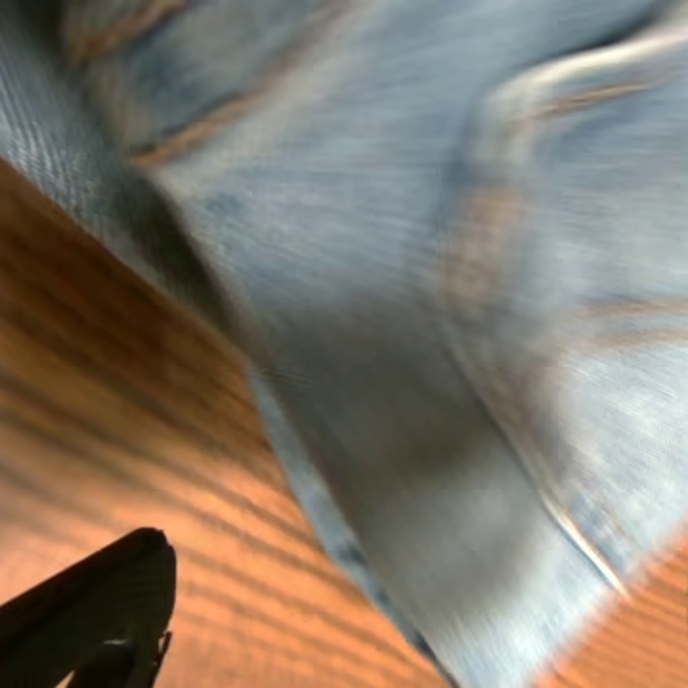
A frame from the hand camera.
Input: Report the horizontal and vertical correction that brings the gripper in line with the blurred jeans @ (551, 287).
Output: Right by 3.1 centimeters, then up by 1.3 centimeters
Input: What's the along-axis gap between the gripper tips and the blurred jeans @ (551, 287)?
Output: 8.6 centimeters
